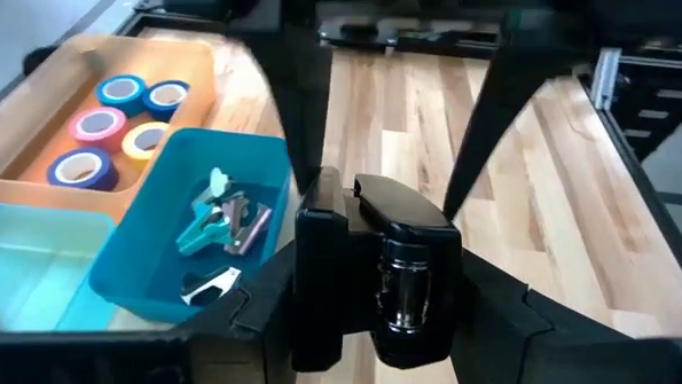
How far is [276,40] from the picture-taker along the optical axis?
13.5 cm

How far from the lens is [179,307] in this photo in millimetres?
263

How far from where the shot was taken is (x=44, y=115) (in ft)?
1.437

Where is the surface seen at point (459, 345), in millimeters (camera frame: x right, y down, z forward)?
(28, 36, 86)

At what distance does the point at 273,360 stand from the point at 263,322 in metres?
0.011

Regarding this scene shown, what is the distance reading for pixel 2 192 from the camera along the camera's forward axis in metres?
0.316

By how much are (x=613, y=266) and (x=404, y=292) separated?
1.368ft

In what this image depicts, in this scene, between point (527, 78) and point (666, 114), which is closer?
point (527, 78)

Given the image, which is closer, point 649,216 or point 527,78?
point 527,78

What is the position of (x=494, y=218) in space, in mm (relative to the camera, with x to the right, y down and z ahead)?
(172, 30, 416)

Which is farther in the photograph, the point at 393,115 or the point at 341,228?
the point at 393,115

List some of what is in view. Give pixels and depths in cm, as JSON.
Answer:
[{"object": "black stapler", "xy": [385, 272], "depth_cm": 7.8}, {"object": "orange bin", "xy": [36, 140], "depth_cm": 42.7}, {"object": "blue plastic bin", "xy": [155, 249], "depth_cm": 34.9}]

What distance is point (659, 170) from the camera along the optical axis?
1213 mm

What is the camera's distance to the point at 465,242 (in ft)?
1.290

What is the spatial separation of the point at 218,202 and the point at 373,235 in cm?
32.0

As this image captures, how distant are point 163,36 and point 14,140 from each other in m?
0.298

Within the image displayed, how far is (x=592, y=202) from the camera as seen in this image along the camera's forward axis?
0.441 metres

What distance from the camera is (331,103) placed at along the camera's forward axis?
1.733 ft
